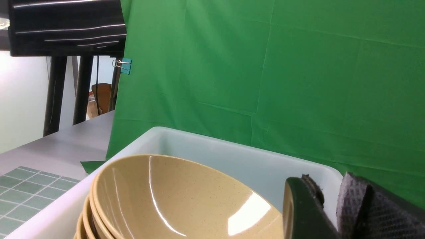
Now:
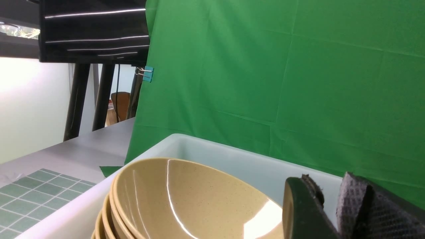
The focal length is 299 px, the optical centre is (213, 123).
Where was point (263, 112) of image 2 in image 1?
[245, 103]
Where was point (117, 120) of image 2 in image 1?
[98, 112]
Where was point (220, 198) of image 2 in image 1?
[204, 192]
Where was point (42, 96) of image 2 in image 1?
[18, 90]
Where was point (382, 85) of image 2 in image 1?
[359, 73]
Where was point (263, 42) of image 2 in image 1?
[243, 32]
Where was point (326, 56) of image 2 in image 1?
[305, 45]
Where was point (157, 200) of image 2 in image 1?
[139, 198]
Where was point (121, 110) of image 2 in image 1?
[102, 102]
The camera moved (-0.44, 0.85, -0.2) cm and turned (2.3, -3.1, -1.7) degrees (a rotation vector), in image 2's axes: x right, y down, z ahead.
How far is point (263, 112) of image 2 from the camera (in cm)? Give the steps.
Match in image 1: (245, 103)
Lens distortion: small
Without the rotation = (245, 103) rotated by (-2.3, 3.1, 1.7) degrees = (262, 116)
Parallax in y = 116 − 112 = 4 px, too small to triangulate
Depth ≈ 66.6 cm
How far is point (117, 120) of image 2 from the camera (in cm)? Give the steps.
Match in image 1: (98, 112)
Lens distortion: small
Without the rotation = (98, 112) rotated by (-2.3, 3.1, 1.7) degrees = (116, 121)
Parallax in x = 116 − 117 = -1 px, too small to triangulate
Depth ≈ 172.9 cm
